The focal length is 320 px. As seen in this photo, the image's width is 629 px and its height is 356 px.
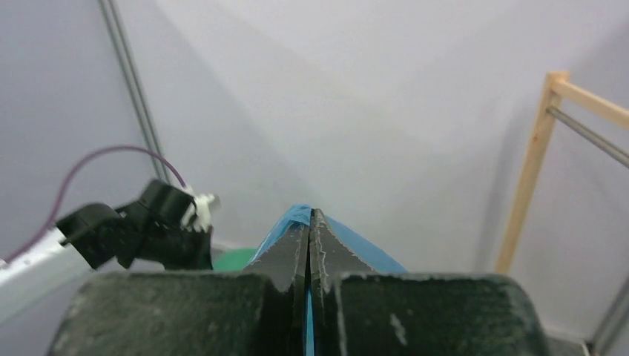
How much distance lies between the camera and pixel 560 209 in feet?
2.067

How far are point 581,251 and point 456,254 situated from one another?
23.7cm

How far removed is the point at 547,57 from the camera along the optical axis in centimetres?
53.0

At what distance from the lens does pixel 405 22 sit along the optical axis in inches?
23.15

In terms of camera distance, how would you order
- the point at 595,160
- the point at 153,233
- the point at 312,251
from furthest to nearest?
the point at 595,160 > the point at 153,233 > the point at 312,251

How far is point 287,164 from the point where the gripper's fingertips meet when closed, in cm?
69.3

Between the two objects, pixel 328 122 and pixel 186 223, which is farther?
pixel 328 122

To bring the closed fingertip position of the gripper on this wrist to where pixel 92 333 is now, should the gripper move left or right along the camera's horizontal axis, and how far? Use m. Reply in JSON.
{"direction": "left", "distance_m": 0.019}

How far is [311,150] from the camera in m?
0.790

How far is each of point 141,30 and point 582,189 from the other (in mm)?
1056

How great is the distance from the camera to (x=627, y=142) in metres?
0.448

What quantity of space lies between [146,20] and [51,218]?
54.6 centimetres

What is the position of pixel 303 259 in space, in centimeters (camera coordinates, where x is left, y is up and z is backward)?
(0.3, -2.2, -8.7)

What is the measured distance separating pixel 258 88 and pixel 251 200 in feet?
1.095

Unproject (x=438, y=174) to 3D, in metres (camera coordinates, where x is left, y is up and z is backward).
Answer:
(-0.273, 0.010, -0.696)

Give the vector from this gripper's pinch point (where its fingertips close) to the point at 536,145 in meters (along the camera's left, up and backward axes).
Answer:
(-0.339, 0.067, -0.331)

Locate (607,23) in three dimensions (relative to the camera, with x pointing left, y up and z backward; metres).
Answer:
(-0.446, 0.236, -0.484)

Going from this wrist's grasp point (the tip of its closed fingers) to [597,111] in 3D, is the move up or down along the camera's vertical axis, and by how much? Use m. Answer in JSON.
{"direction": "up", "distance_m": 0.091}

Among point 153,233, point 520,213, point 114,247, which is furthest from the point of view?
point 520,213

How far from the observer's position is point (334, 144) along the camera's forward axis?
0.761 metres

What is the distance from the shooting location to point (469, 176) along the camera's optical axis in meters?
0.672

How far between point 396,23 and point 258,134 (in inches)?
16.35

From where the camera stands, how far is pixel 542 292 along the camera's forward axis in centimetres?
72.3

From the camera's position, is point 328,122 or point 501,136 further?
point 328,122

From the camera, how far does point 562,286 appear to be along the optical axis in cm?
69.9

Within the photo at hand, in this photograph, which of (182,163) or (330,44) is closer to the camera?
(330,44)

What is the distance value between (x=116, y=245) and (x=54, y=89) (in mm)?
531
